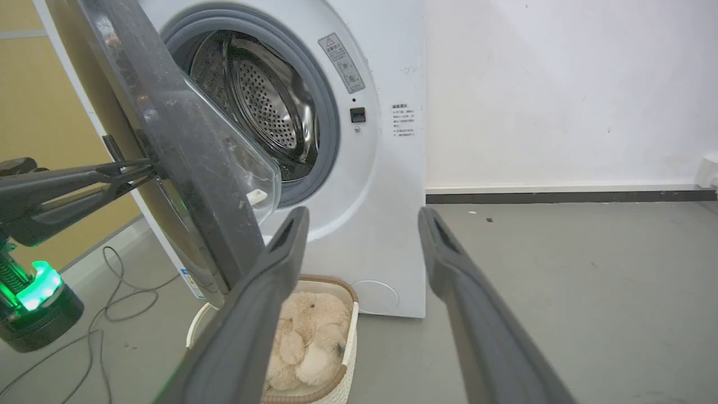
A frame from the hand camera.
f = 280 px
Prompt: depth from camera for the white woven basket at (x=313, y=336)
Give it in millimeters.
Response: It's 485 millimeters away.

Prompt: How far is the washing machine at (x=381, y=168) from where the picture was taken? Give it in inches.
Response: It's roughly 17.1 inches from the lens.

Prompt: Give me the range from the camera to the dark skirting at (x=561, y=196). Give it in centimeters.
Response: Around 91.8 centimeters.

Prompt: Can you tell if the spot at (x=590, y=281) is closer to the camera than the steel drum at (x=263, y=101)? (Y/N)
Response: Y

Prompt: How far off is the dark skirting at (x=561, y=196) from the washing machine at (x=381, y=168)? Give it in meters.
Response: Looks like 0.812 meters.

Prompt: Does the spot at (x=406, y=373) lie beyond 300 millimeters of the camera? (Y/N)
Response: Y

